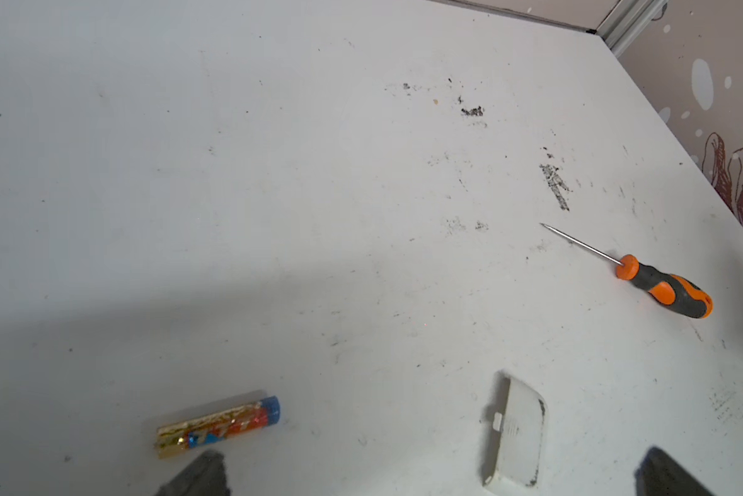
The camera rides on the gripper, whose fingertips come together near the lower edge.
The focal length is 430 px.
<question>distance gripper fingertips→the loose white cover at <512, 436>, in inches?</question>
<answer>5.4 inches</answer>
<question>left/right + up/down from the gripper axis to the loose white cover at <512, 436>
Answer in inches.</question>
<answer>1.7 inches to the right, 3.9 inches down</answer>
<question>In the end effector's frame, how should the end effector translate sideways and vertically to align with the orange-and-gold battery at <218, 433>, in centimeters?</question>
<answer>7.9 centimeters to the left, 5.2 centimeters down</answer>
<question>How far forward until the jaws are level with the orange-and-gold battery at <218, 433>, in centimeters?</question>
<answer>5.1 centimeters</answer>
